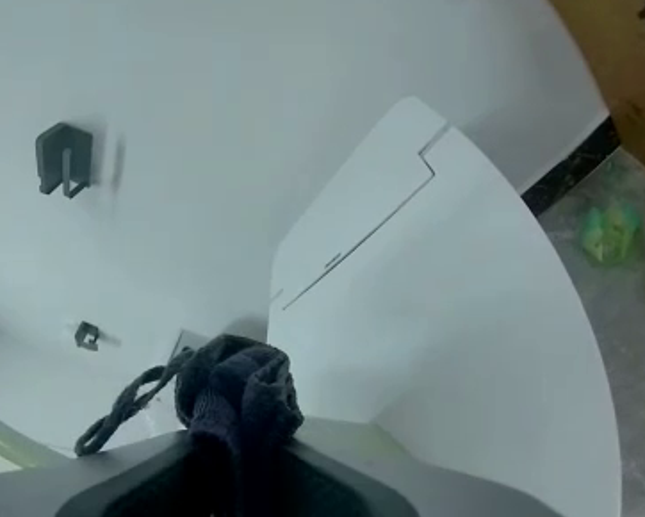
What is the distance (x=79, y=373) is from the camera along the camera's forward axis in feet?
4.911

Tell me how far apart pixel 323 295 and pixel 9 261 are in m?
1.429

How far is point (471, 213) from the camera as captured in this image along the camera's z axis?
9.12 inches

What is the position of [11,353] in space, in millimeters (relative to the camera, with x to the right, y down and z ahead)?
(-2608, 764, 1214)

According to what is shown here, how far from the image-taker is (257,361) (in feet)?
0.323

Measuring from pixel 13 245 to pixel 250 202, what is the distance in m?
1.068

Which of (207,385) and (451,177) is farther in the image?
(451,177)

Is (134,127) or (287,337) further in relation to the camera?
(134,127)

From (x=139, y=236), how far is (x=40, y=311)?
114.2 centimetres

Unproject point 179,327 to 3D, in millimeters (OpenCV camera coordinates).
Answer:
(-615, 296, 1028)

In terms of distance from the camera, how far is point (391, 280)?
28.0cm

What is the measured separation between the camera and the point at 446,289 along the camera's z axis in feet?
0.730

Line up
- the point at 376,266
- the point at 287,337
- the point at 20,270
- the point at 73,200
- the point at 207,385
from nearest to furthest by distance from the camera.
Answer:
the point at 207,385 < the point at 376,266 < the point at 287,337 < the point at 73,200 < the point at 20,270

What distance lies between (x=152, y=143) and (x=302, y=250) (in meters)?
0.419

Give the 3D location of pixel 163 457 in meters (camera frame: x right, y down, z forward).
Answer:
(-0.045, 0.060, 0.058)

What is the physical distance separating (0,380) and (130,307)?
1.964 metres

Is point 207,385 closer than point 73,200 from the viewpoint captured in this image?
Yes

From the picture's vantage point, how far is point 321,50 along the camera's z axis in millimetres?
427

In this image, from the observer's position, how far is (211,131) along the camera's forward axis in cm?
51.0

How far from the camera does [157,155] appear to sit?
1.741 feet

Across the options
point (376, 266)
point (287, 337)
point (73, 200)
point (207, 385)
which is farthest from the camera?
point (73, 200)

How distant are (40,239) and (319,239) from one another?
3.419 ft

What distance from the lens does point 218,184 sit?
0.597 metres
